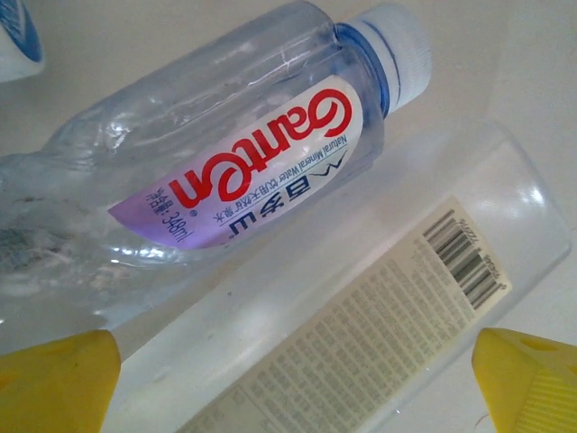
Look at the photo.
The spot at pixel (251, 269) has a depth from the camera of 0.140 meters.
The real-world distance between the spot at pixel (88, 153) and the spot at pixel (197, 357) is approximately 0.090 meters.
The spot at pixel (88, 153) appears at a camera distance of 0.082 meters.
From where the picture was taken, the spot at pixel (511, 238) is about 0.161 meters away.
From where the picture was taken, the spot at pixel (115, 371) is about 0.094 meters away.
